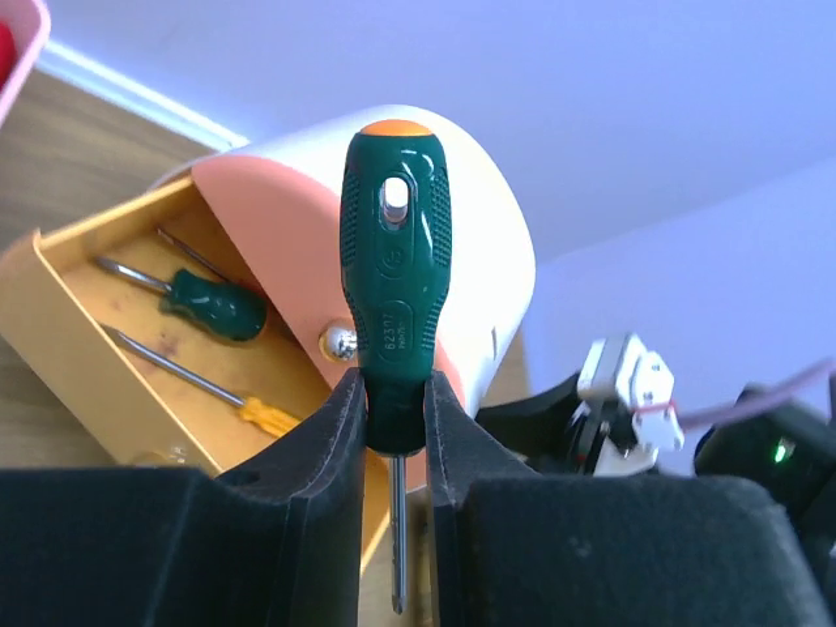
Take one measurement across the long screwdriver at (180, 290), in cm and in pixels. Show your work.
Real span ≈ 2.6 cm
Opposite edges: (171, 312), (189, 271)
Apparent span = sqrt((189 - 171)^2 + (312 - 271)^2) = 45 px
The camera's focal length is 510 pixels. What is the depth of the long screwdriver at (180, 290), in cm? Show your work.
Distance = focal length * real span / apparent span = 510 * 2.6 / 45 = 29.5 cm
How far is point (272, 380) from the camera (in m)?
0.342
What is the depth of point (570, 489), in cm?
3.3
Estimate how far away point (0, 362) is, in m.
0.314
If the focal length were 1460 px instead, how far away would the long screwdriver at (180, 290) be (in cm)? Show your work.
Distance = focal length * real span / apparent span = 1460 * 2.6 / 45 = 84.4 cm
